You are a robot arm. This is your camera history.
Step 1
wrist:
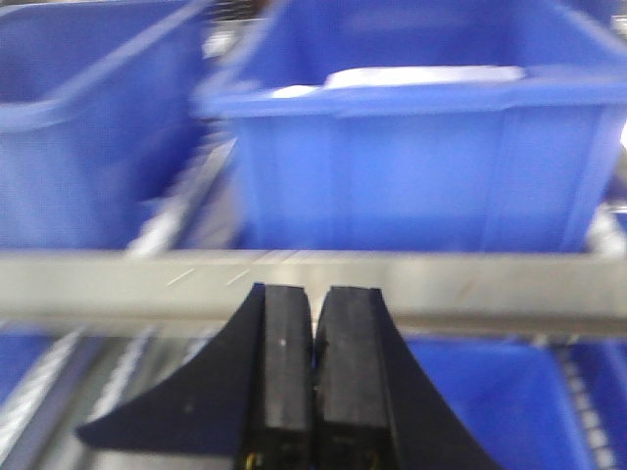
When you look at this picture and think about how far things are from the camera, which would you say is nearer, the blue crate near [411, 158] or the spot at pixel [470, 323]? The blue crate near [411, 158]
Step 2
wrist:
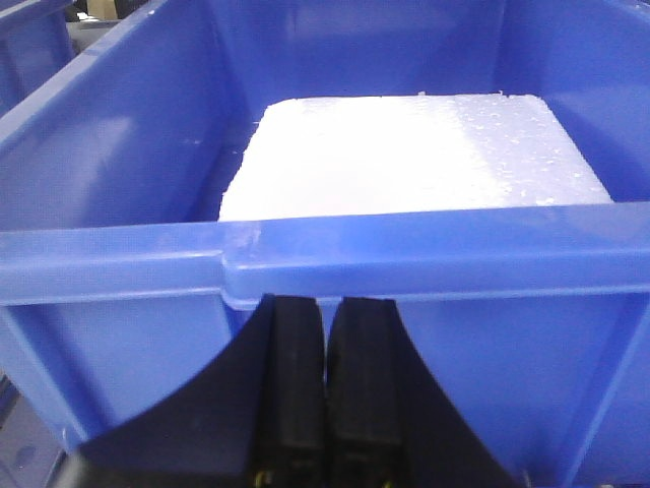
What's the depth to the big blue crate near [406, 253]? 13.8 centimeters
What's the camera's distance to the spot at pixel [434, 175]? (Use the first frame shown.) 42.6 centimeters
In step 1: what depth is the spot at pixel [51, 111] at 40.7 centimeters
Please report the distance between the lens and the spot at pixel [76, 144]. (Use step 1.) 42.6 centimeters
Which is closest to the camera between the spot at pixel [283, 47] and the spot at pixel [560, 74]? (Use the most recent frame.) The spot at pixel [560, 74]
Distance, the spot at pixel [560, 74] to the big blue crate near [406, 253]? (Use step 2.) 34.9 centimeters
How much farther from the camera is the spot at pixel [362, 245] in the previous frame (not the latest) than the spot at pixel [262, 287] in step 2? 32.8 centimeters
